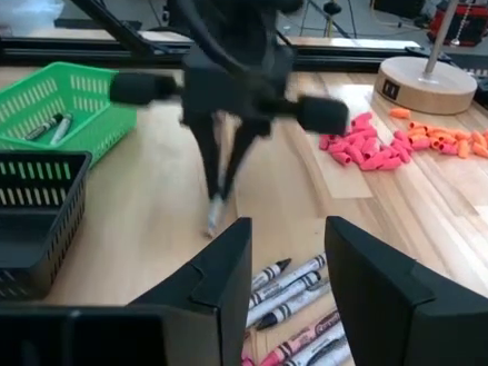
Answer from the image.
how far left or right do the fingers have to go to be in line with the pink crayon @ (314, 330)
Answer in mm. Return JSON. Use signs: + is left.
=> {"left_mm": -25}
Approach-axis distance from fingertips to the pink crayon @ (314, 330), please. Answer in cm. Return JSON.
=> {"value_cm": 8.3}
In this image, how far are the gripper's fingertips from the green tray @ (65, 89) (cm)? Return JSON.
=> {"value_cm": 41.4}
